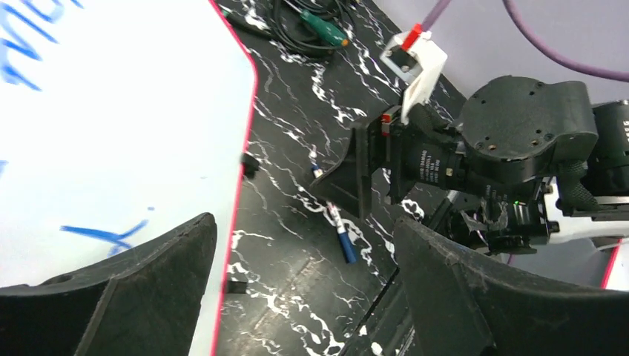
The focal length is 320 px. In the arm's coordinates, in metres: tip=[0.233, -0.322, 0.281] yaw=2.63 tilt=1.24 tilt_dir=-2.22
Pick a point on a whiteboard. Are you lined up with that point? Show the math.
Whiteboard: at (127, 72)
Spot straight below the gripper: (228, 264)
Offset right in the picture ≈ -0.105 m
Offset up in the picture ≈ 0.119 m
Picture right, in the arm's axes = (cos(yaw), sin(yaw)) = (cos(2.63), sin(2.63)) = (-0.872, 0.490)
Picture up, in the arm's axes = (-sin(yaw), cos(yaw)) = (-0.490, -0.872)
Move = offset right * picture right + offset up * picture up = -0.105 * (-0.872, 0.490) + 0.119 * (-0.490, -0.872) = (0.033, -0.155) m
New position = tip + move = (0.233, -0.322) + (0.033, -0.155) = (0.266, -0.477) m
Distance to move = sqrt(0.033^2 + (-0.155)^2) = 0.158 m
Lined up (within 0.02 m)? 0.158 >= 0.02, so no
